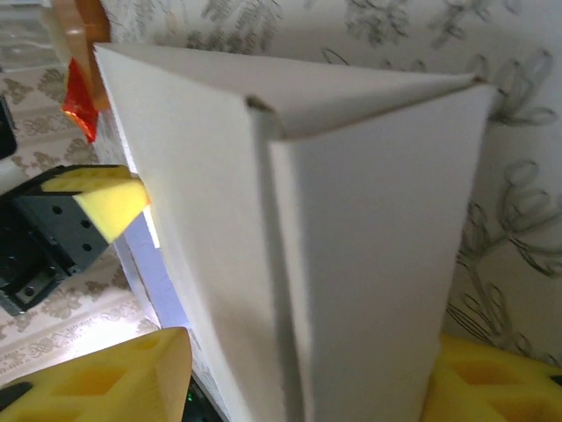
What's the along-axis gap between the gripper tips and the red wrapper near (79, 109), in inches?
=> 12.1 in
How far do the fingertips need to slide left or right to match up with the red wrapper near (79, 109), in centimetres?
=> 21.7 cm to the left
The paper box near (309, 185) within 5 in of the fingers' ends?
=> Yes
